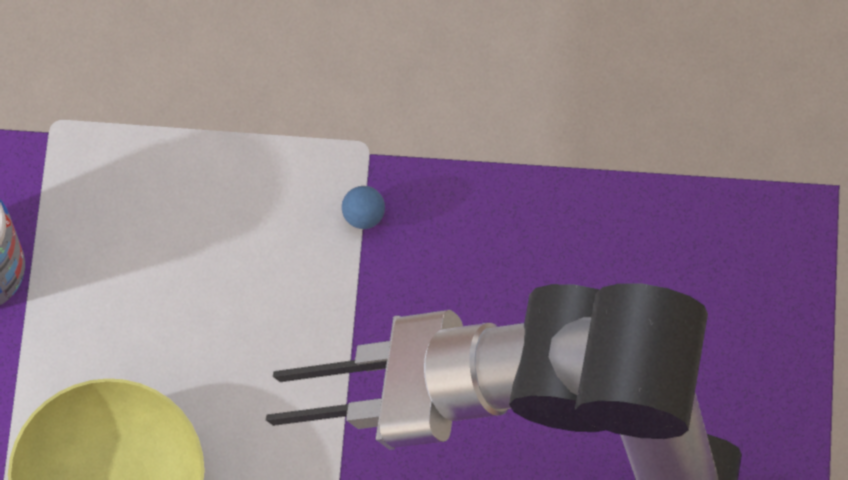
Where along the depth axis is the ball at (x=363, y=207), counting from the camera, in m? 2.93
Where along the depth axis is point (x=671, y=285), counting from the camera, in m? 2.94
Work out how far point (x=49, y=407) is from the camera's viewpoint. (Unit: m) 2.86
